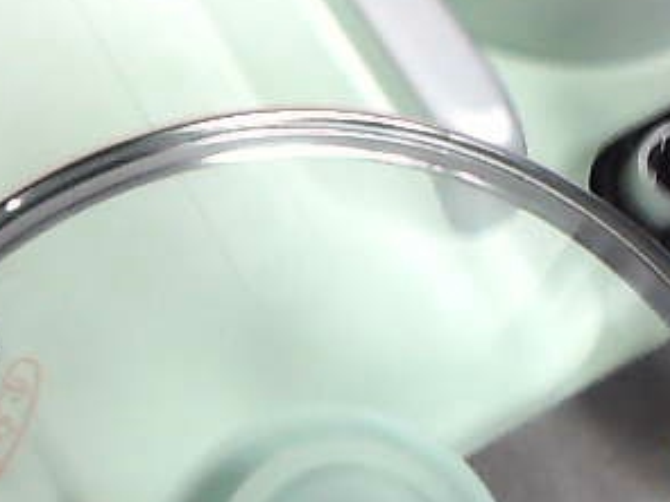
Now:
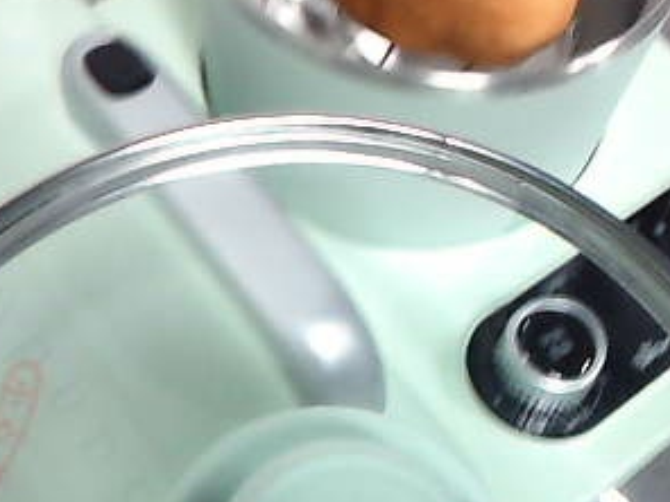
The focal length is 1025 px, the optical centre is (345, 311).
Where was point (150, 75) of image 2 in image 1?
out of view
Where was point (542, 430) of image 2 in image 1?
[653, 253]
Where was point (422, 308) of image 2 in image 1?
[552, 126]
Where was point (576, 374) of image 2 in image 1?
out of view
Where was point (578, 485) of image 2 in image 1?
out of view
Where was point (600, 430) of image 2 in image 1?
out of view
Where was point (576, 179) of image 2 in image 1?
out of view
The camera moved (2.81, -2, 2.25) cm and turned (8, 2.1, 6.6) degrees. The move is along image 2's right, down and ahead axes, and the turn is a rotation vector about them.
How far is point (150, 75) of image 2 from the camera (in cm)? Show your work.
Same point in image 1: out of view, so can't triangulate
Depth ≈ 29.2 cm
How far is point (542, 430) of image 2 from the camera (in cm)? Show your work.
Same point in image 1: (653, 253)
Lens distortion: small
Without the rotation = (653, 253) rotated by (-8, -2.1, -6.6) degrees = (612, 363)
Shift in x = 612 - 542 = 70 px
Pixels from centre = 612 - 345 = 267 px
Depth = (focal length · move right - pixels from centre · move ahead) / shift = (1025 · 2.81 - 267 · 2.25) / 70 = (2880.25 - 600.75) / 70 = 2279.5 / 70 = 32.6 cm
